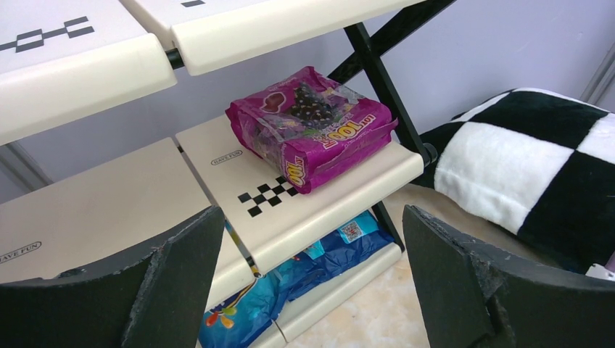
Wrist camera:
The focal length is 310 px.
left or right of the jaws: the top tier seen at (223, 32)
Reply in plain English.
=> From what I can see, left.
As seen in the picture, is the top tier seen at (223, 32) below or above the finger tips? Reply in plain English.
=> In the picture, the top tier seen at (223, 32) is above the finger tips.
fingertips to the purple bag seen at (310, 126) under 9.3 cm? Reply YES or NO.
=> NO.
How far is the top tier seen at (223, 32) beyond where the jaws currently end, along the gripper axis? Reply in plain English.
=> I'd say 7.5 cm.
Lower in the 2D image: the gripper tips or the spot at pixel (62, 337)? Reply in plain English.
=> In the 2D image, the spot at pixel (62, 337) appears lower than the gripper tips.
